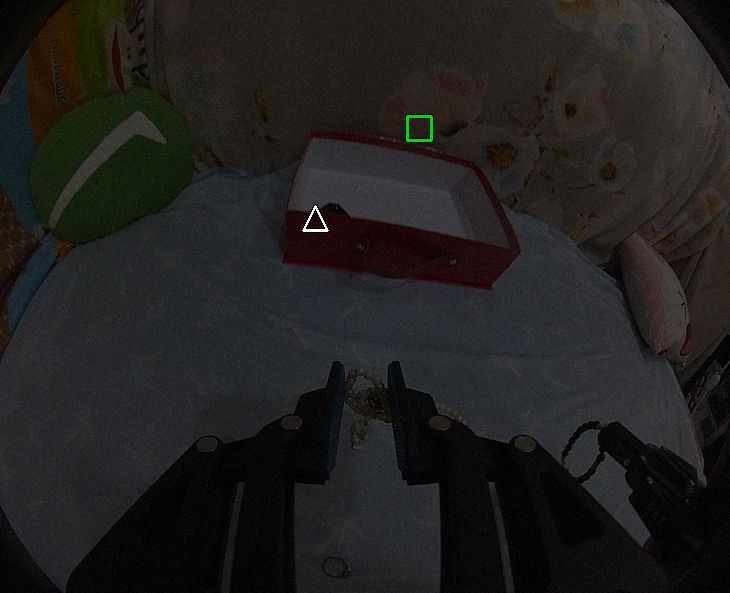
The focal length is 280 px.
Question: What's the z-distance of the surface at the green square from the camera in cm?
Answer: Around 44.9 cm.

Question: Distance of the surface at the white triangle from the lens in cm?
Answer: It's roughly 31.1 cm from the lens.

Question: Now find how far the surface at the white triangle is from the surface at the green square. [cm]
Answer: About 30.5 cm, straight-line.

